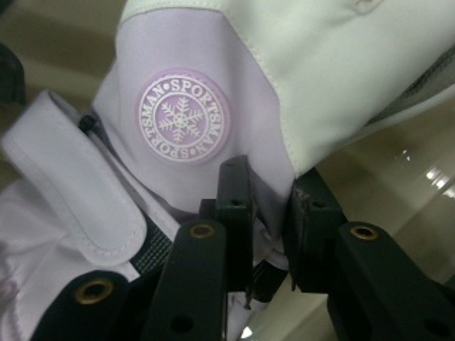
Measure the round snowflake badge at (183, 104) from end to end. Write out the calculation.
Real span: about 2.4 cm
Edges: (183, 70), (183, 161)
Apparent span = 161 - 70 = 91 px
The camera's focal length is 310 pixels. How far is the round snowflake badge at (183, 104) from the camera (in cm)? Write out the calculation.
Depth = focal length * real span / apparent span = 310 * 2.4 / 91 = 8.2 cm
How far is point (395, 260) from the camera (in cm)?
6.0
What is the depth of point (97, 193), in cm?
8.7
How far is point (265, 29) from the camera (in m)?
0.08
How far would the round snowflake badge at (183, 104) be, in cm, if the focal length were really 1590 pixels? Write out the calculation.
Depth = focal length * real span / apparent span = 1590 * 2.4 / 91 = 41.9 cm
